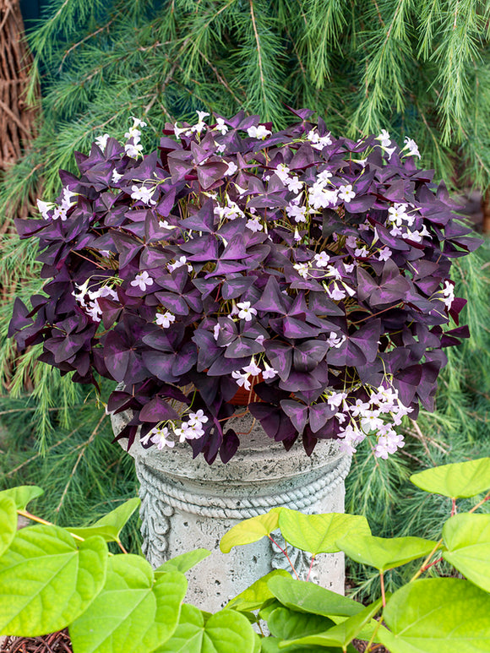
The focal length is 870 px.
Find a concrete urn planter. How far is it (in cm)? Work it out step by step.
Position in the image: (231, 501)
Edges: (140, 509), (343, 504)
Size in the image = √((343 - 140)² + (509 - 504)²) = 203 px
Physical size ≈ 23.2 cm
Depth = focal length · physical size / size in the image = 870 · 23.2 / 203 = 99.4 cm
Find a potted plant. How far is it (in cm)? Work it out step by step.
Position in the image: (250, 292)
Edges: (17, 302), (463, 302)
Size in the image = 463 - 17 = 446 px
Physical size ≈ 45.3 cm
Depth = focal length · physical size / size in the image = 870 · 45.3 / 446 = 88.4 cm
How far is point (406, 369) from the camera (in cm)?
87.6
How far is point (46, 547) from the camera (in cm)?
56.7
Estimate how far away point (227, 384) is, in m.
0.835
